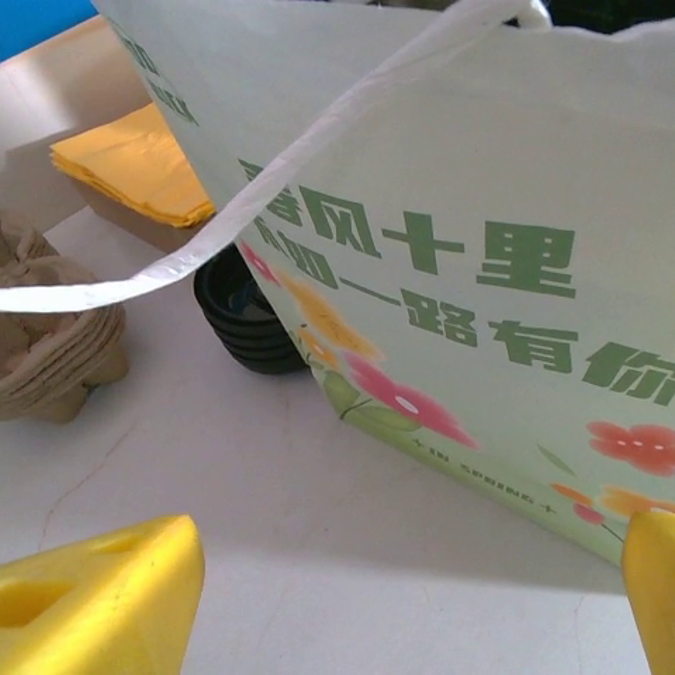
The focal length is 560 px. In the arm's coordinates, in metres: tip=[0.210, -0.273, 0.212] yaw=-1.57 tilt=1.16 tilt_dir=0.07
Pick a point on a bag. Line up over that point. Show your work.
Bag: at (549, 253)
Going straight down, the gripper lands: below the image
Gap right in the image ≈ 0.032 m
Gap up in the image ≈ 0.050 m
Image right, in the arm's axes = (cos(yaw), sin(yaw)) = (cos(-1.57), sin(-1.57)) = (0.001, -1.000)
Image up, in the arm's axes = (-sin(yaw), cos(yaw)) = (1.000, 0.001)
Move = gap right * image right + gap up * image up = 0.032 * (0.001, -1.000) + 0.050 * (1.000, 0.001) = (0.050, -0.032) m
New position = tip + move = (0.210, -0.273) + (0.050, -0.032) = (0.260, -0.305) m
Distance to move = sqrt(0.050^2 + (-0.032)^2) = 0.059 m
Lined up before moving (within 0.02 m)? 0.059 >= 0.02, so no
